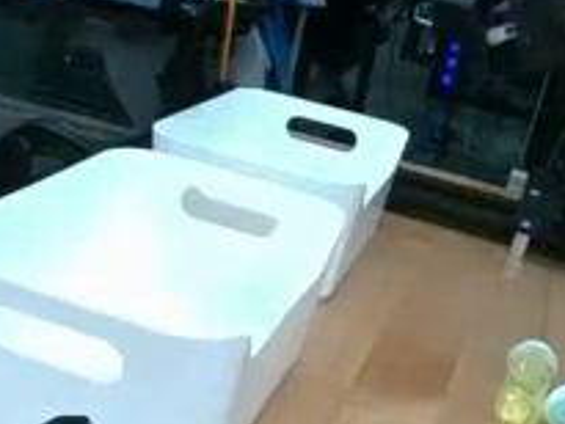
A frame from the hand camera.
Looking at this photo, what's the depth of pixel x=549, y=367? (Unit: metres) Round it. 0.5 m
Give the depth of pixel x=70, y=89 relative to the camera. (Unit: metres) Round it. 3.5 m
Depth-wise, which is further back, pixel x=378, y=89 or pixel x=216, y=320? Pixel x=378, y=89
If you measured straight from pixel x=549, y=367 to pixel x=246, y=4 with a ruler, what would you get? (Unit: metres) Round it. 1.9 m
